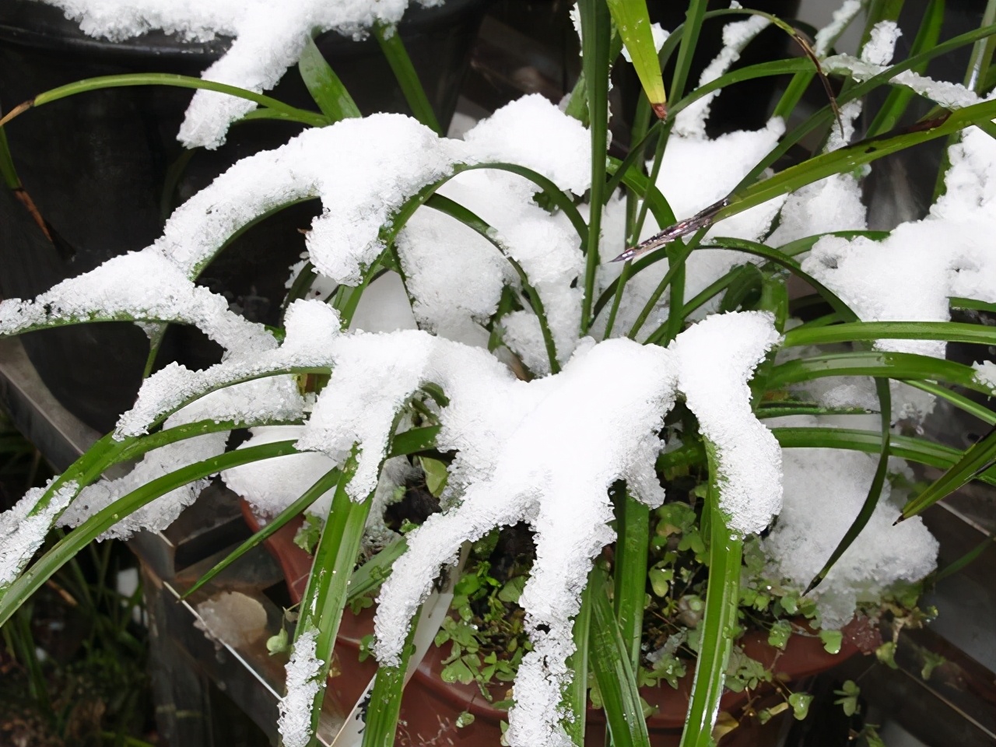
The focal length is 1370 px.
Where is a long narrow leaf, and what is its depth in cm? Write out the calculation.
Position in the image: (871, 490)
Edges: (808, 591), (888, 380)
Apparent size = √((888 − 808)² + (591 − 380)²) = 226 px
True size ≈ 9.5 cm
Depth = focal length × true size / apparent size = 1370 × 9.5 / 226 = 57.6 cm
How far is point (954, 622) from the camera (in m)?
0.752
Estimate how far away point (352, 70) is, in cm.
67.9
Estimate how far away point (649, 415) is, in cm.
55.7
